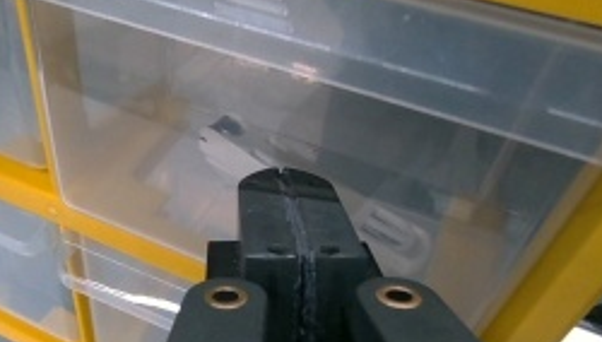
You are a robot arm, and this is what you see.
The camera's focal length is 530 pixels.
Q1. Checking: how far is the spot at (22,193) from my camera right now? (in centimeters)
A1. 15.0 centimeters

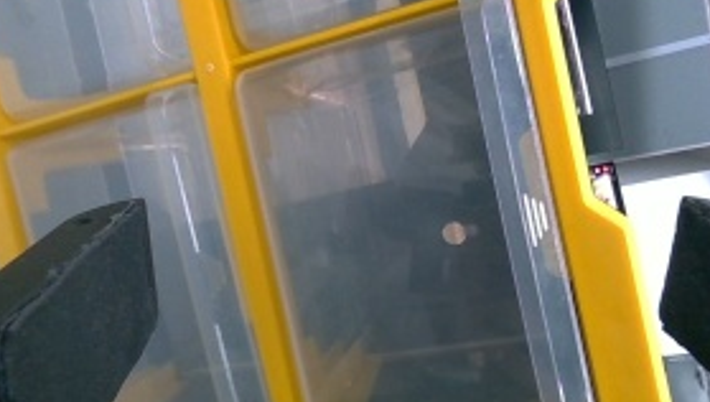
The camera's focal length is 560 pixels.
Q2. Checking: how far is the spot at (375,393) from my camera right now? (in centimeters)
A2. 16.5 centimeters

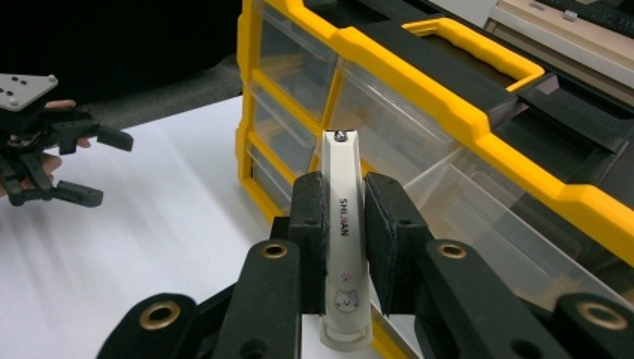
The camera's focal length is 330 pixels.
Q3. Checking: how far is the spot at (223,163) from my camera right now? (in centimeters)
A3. 55.2 centimeters

